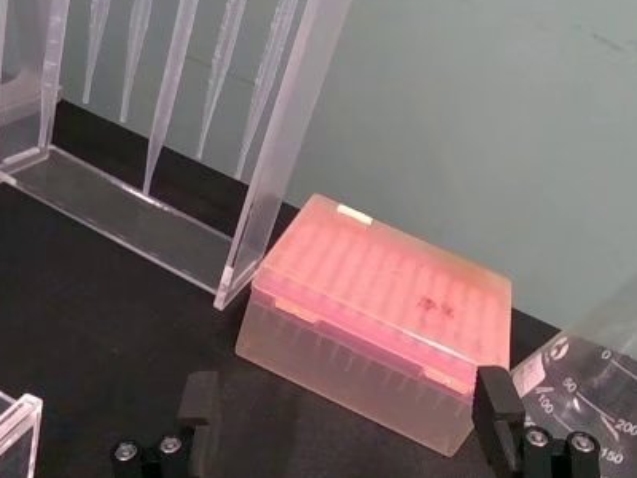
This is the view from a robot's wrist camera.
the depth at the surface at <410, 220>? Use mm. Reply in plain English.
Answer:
That's 747 millimetres.
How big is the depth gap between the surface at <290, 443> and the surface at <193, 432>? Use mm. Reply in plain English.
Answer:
It's 123 millimetres farther away.
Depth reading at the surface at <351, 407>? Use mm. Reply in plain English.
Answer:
Looks like 297 millimetres.
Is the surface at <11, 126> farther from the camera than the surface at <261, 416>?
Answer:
Yes.
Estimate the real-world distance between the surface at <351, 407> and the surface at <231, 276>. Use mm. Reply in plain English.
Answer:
Straight line: 85 millimetres.
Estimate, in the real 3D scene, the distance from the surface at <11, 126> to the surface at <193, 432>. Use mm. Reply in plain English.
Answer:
About 256 millimetres.
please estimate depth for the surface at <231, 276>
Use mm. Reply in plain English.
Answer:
Approximately 316 millimetres.
